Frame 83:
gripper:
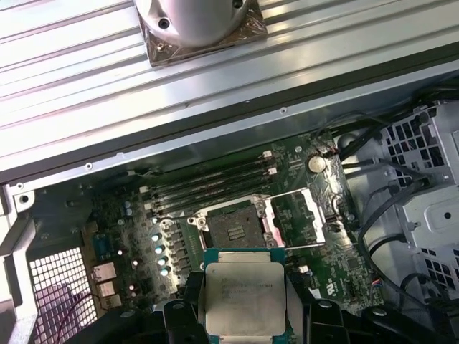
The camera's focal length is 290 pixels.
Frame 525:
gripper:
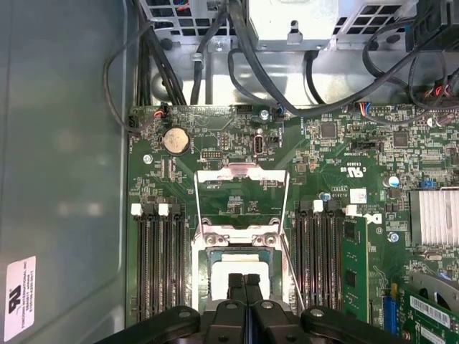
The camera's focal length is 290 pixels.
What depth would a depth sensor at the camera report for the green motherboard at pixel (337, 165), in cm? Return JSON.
{"answer_cm": 22.8}
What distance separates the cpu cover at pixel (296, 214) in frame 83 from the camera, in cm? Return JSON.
{"answer_cm": 33.5}
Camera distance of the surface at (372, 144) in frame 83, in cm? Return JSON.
{"answer_cm": 35.6}
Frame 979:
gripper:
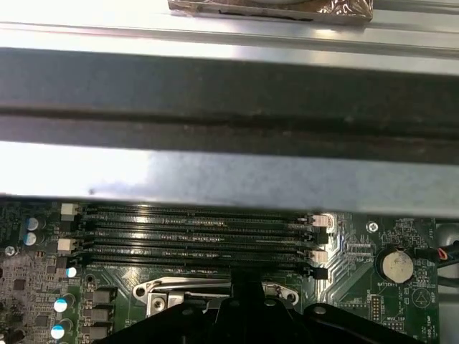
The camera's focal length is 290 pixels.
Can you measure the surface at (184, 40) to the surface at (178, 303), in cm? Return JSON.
{"answer_cm": 18.6}
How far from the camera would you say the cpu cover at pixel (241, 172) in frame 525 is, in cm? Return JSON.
{"answer_cm": 22.6}
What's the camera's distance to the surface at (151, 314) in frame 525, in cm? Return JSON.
{"answer_cm": 21.8}
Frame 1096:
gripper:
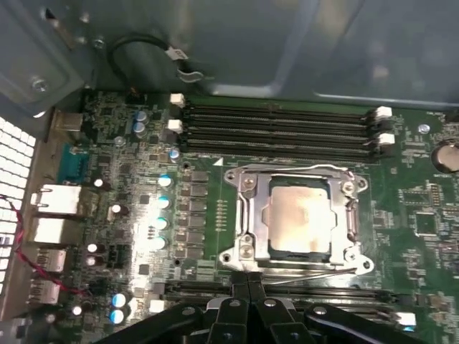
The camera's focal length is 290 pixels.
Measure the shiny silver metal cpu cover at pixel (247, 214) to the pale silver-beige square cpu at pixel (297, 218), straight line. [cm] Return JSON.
{"answer_cm": 3.3}
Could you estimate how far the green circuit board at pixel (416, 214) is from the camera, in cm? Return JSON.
{"answer_cm": 20.0}
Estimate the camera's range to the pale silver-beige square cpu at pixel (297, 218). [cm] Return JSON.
{"answer_cm": 18.8}
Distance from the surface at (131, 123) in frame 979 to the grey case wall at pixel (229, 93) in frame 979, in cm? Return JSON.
{"answer_cm": 1.3}
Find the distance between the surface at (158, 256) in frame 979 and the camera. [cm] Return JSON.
{"answer_cm": 17.7}
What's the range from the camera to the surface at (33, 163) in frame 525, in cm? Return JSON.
{"answer_cm": 12.0}
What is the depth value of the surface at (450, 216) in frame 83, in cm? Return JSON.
{"answer_cm": 25.1}
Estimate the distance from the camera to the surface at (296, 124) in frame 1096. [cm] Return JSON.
{"answer_cm": 21.1}
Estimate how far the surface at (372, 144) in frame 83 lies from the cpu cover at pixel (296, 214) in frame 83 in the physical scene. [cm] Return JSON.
{"answer_cm": 13.3}
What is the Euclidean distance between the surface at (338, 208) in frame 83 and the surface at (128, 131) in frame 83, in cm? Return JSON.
{"answer_cm": 27.8}
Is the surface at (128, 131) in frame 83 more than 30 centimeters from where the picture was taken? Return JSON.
{"answer": true}
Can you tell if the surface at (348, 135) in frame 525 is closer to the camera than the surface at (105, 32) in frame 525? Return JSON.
{"answer": false}
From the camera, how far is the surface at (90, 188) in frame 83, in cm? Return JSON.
{"answer_cm": 29.2}
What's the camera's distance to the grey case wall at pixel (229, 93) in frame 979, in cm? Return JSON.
{"answer_cm": 3.5}
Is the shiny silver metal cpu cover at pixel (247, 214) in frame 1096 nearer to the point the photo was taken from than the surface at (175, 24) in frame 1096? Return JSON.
{"answer": false}
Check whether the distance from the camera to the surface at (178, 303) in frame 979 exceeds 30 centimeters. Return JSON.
{"answer": false}
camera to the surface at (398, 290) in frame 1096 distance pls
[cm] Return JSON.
{"answer_cm": 18.7}
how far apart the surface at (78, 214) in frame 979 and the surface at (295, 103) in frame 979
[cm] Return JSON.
{"answer_cm": 16.6}
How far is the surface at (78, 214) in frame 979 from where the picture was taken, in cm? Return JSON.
{"answer_cm": 16.7}
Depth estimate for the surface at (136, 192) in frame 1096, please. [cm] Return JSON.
{"answer_cm": 19.7}
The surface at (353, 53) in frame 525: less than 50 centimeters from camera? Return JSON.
{"answer": true}
